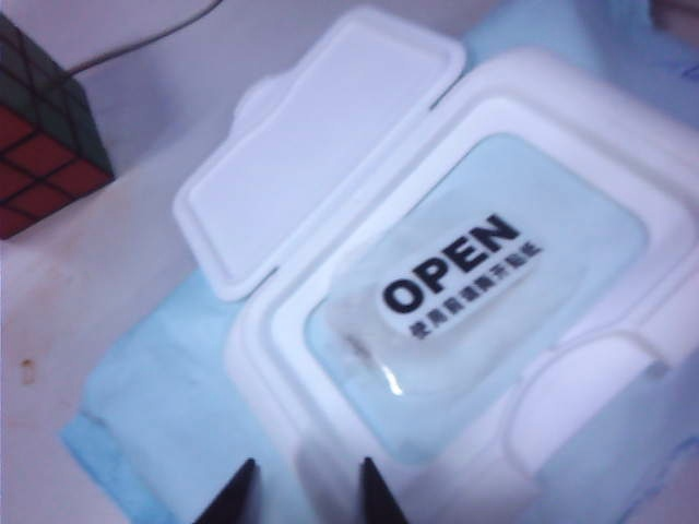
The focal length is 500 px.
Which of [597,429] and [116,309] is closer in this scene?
[597,429]

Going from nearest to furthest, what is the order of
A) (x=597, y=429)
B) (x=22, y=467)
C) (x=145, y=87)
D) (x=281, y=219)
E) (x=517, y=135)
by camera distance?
(x=597, y=429)
(x=517, y=135)
(x=281, y=219)
(x=22, y=467)
(x=145, y=87)

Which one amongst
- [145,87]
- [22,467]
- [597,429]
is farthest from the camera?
[145,87]

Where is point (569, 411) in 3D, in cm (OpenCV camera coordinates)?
(4.3, 3.0, 10.1)

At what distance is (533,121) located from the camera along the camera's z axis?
12.0cm

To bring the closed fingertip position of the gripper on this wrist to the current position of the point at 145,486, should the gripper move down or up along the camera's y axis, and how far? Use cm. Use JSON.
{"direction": "down", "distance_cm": 2.3}

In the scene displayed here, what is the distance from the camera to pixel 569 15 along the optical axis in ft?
0.448

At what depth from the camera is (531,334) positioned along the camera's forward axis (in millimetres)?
108

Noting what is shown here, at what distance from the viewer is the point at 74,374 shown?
0.193m

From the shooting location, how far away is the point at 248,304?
0.134 metres

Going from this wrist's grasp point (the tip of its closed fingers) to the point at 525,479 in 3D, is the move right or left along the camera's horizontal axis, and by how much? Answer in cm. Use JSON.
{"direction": "right", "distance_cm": 4.3}

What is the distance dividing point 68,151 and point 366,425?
0.160 metres

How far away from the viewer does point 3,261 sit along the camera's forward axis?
0.712 feet

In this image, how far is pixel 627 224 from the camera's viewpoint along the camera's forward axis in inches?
4.18

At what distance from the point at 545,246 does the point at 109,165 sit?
18.6cm

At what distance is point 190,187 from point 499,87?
106 millimetres

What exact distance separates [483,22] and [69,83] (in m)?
0.181

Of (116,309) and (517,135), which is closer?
(517,135)

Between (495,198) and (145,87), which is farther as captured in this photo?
(145,87)

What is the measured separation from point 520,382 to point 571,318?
0.017m

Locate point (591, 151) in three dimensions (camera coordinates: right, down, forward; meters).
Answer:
(0.053, -0.025, 0.112)

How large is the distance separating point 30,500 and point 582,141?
0.713ft

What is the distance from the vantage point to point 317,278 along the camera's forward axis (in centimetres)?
13.0

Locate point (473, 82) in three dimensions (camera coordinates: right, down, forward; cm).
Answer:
(3.0, -4.6, 12.8)

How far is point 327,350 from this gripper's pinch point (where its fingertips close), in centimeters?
3.1

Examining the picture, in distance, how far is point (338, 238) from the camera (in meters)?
0.131

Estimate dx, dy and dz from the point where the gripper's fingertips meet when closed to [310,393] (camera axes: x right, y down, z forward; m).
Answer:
(-0.002, -0.005, 0.024)
